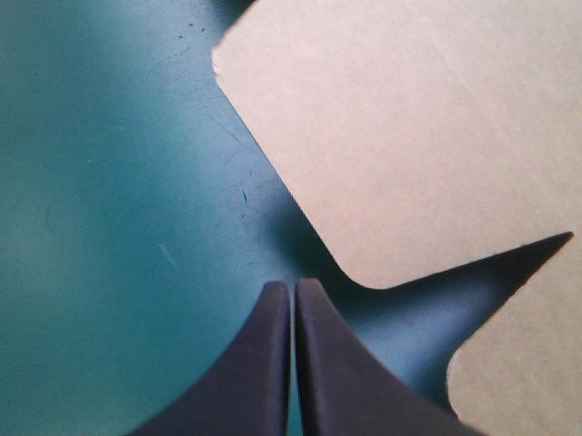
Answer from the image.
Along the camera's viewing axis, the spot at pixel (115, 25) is 34.0 cm out.
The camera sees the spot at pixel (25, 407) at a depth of 22.7 cm.
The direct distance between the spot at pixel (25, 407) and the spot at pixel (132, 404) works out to 5.3 cm.
